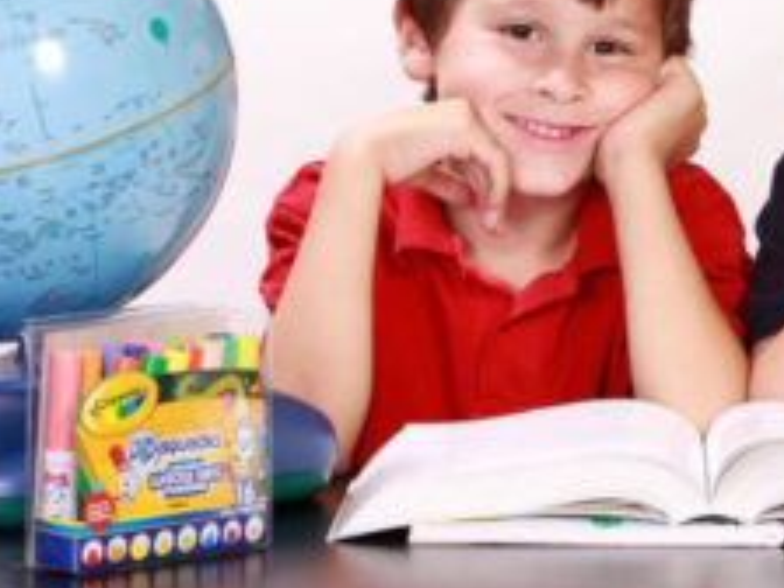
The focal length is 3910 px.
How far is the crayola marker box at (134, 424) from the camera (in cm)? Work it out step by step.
Edge pixels: (148, 309), (148, 566)
Actual size ~ 12.0 cm
Apparent size = 566 - 309 = 257 px
Depth = focal length * actual size / apparent size = 3910 * 12.0 / 257 = 182.6 cm
